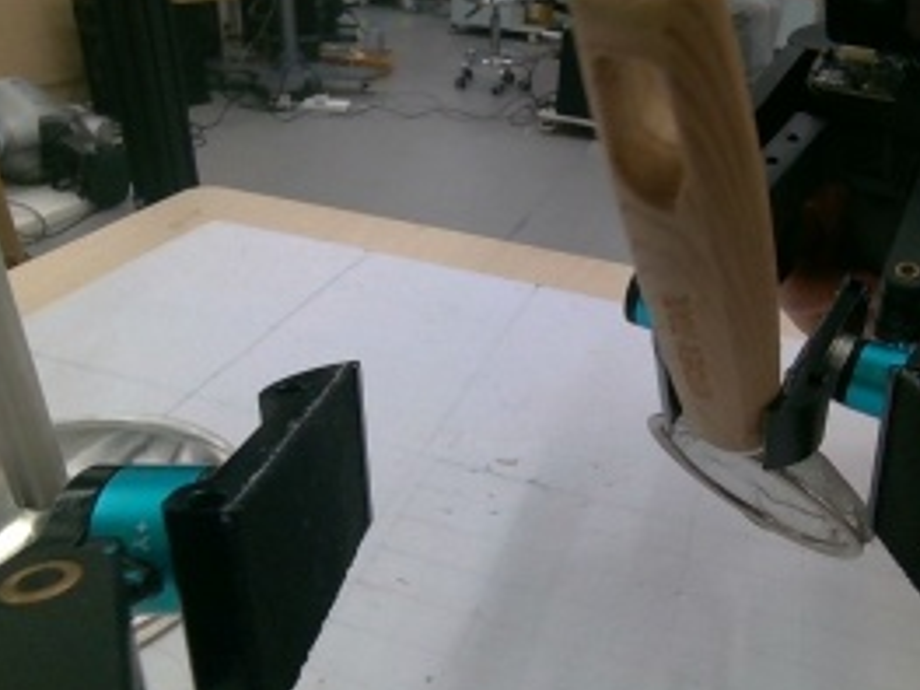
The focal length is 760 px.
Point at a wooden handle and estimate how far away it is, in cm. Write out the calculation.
Position in the image: (690, 225)
Edges: (625, 211), (765, 179)
Apparent span = √((765 - 625)² + (211 - 179)²) = 144 px
True span ≈ 1.9 cm
Distance from the camera = focal length · true span / apparent span = 760 · 1.9 / 144 = 10.0 cm
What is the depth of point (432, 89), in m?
3.510
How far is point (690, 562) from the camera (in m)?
0.313
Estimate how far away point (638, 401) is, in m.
0.410
